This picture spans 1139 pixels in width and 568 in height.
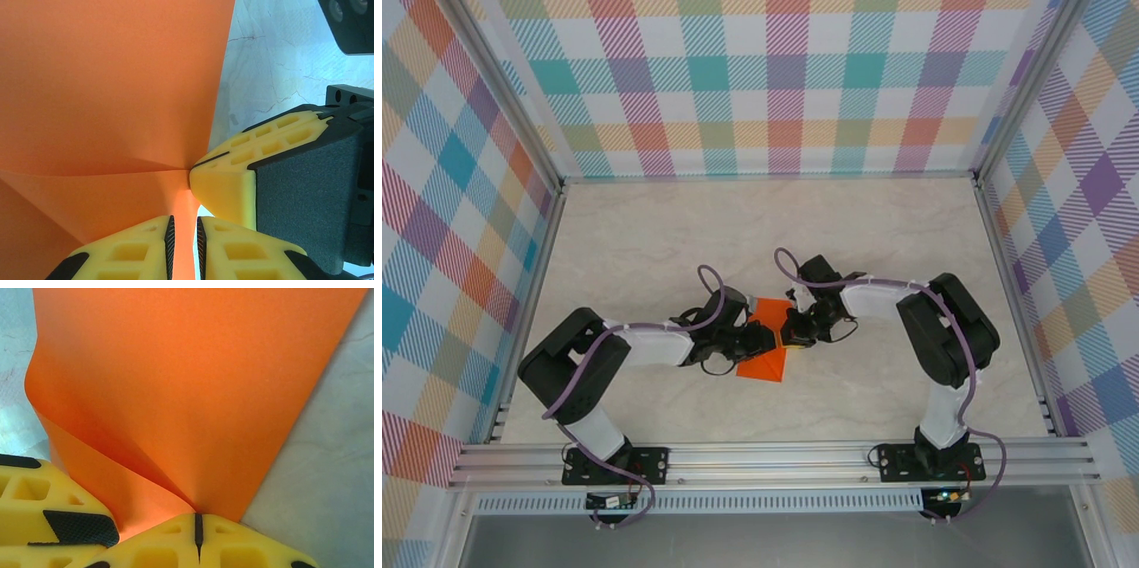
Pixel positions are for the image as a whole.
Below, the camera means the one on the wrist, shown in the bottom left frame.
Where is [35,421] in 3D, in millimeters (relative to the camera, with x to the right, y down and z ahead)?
(-76, -4, 147)

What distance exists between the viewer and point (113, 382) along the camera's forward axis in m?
0.091

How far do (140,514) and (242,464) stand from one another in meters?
0.050

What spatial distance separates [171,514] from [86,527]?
3.0 cm

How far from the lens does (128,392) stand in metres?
0.088

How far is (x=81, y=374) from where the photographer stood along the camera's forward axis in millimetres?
100

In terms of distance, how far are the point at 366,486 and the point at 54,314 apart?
4.08 inches

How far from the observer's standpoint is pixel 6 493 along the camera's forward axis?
97 millimetres

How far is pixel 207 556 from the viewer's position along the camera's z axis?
65 millimetres

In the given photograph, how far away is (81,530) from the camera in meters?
0.101

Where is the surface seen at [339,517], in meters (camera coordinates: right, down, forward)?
(0.034, 0.020, 0.063)

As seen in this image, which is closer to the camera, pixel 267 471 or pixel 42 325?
pixel 267 471

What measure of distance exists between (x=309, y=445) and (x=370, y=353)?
0.071ft

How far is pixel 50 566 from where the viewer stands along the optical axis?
0.080m

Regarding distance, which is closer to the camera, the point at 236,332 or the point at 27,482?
the point at 236,332

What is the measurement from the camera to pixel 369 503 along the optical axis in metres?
0.058

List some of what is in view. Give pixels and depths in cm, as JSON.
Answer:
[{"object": "paper", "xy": [198, 355], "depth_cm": 6.8}]

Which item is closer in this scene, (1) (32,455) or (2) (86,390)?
(2) (86,390)
